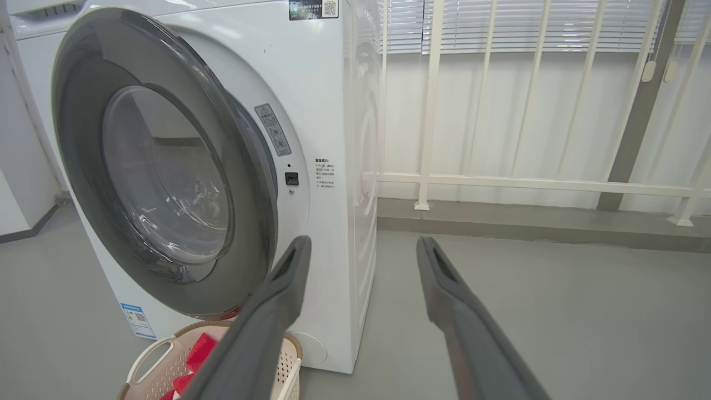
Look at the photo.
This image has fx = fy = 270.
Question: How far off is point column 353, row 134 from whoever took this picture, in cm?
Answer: approximately 43.2cm

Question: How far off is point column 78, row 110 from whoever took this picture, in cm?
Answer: approximately 42.6cm

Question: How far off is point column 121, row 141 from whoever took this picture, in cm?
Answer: approximately 48.0cm

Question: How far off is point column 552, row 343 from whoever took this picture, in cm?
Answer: approximately 64.4cm

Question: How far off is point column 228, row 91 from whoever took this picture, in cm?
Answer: approximately 41.3cm

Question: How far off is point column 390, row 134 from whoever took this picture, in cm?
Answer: approximately 120.7cm

